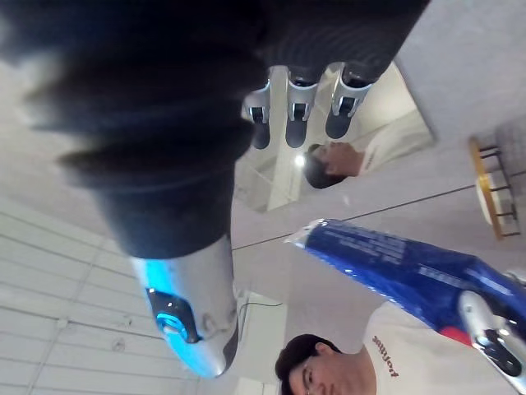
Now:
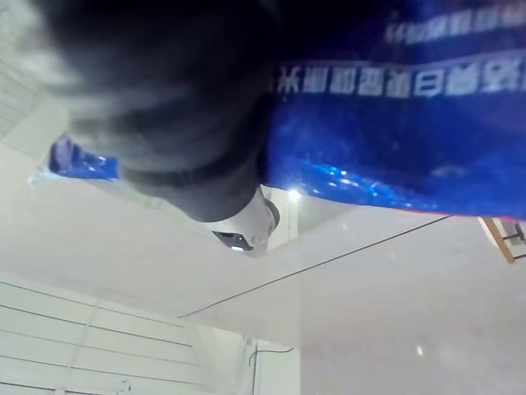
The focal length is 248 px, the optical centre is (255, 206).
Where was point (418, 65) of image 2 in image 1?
moved
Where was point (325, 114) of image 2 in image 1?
moved
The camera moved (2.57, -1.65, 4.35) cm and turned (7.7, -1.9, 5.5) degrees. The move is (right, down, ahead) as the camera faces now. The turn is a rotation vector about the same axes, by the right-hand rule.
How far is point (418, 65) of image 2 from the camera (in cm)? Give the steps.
Match in image 1: it moved, so can't triangulate
Depth ≈ 7.4 cm
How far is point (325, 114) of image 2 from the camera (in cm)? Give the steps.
Match in image 1: it moved, so can't triangulate
Depth ≈ 7.5 cm
